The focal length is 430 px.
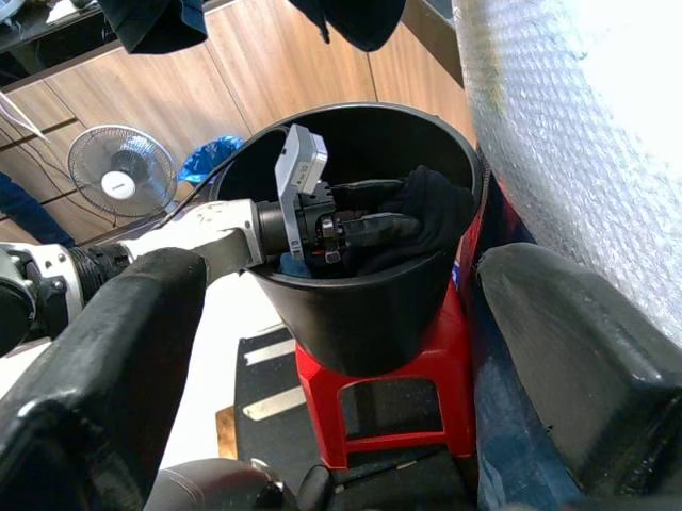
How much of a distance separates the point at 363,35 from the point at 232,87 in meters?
1.130

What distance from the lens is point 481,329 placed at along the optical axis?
526mm

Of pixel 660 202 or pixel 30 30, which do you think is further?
pixel 30 30

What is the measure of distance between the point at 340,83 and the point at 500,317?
139.2 centimetres

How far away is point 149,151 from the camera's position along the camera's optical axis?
1257mm

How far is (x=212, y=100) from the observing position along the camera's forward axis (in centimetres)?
138.0

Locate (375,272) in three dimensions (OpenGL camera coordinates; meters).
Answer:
(0.038, -0.021, -0.376)

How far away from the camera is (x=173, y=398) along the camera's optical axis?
0.077 meters

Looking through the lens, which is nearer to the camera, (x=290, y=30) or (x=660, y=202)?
(x=660, y=202)

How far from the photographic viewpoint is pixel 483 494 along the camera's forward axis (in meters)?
0.580

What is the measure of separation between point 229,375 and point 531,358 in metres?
1.031

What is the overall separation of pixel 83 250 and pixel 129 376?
284mm

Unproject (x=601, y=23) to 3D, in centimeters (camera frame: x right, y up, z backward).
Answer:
(10.8, 8.9, -16.7)

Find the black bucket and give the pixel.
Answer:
[352,309]

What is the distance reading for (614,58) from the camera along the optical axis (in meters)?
0.167

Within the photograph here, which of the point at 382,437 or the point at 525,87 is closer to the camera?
the point at 525,87

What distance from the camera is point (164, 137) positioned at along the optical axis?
1.409 m

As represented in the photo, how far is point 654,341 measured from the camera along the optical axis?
0.196ft
